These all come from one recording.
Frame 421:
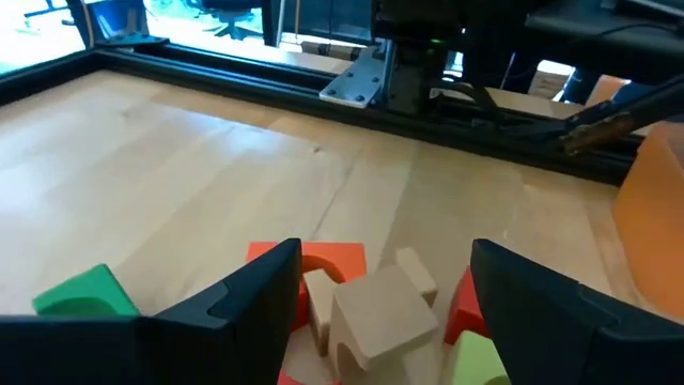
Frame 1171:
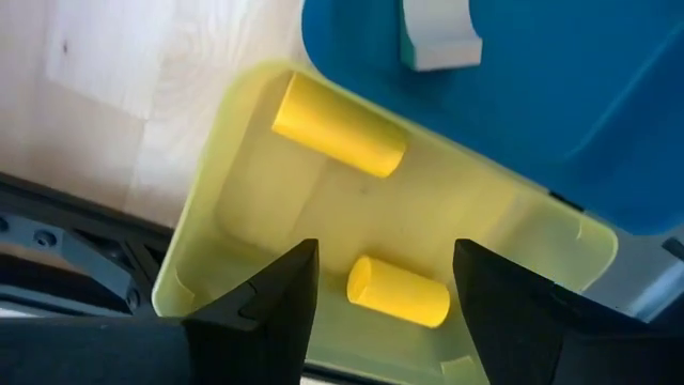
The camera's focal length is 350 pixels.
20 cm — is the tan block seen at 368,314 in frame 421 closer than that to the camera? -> yes
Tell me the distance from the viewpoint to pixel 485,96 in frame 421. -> 33.9 cm
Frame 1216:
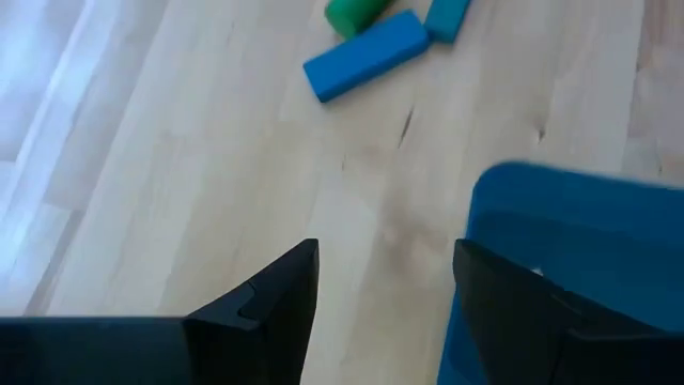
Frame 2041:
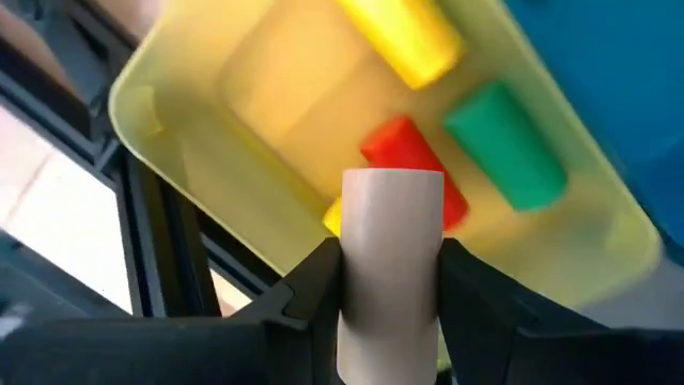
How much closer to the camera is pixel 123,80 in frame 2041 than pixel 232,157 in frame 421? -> 16.9 cm
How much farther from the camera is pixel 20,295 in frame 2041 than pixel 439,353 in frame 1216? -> 109.5 cm
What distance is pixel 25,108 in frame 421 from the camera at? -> 32.6 cm
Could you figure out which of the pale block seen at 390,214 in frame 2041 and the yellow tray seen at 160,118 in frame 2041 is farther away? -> the yellow tray
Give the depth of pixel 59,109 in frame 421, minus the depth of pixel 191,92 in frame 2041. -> 16.4 cm
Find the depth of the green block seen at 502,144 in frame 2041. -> 15.5 cm
